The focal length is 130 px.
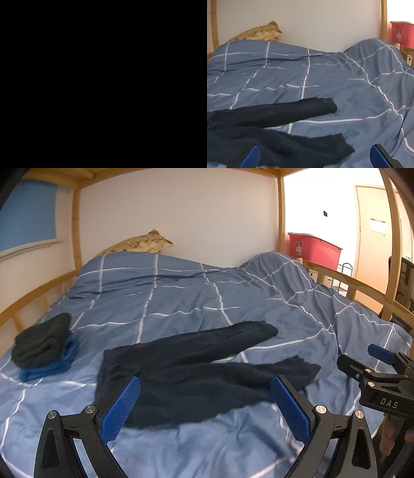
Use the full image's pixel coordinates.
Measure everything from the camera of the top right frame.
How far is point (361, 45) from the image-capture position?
1.08 meters

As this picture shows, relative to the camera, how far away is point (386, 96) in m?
0.45

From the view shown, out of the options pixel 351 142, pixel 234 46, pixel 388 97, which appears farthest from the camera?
pixel 234 46

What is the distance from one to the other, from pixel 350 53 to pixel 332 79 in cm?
53.8

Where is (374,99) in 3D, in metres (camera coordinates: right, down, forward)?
(0.238, 0.051, 0.459)

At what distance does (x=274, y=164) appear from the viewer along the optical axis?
235 mm

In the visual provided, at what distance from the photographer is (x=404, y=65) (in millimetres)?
750

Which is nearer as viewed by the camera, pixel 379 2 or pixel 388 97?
pixel 388 97

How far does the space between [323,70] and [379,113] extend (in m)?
0.44

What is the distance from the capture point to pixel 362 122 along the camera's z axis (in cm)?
35.1

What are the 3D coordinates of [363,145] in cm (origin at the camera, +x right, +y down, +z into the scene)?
(12.1, 13.4, 26.3)

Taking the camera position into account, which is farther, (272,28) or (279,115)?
(272,28)

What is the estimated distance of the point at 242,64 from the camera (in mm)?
907

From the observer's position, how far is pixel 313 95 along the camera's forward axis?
0.54 metres

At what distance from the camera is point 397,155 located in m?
0.20

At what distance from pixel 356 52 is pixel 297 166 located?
99.9cm

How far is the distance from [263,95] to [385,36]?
1302 millimetres
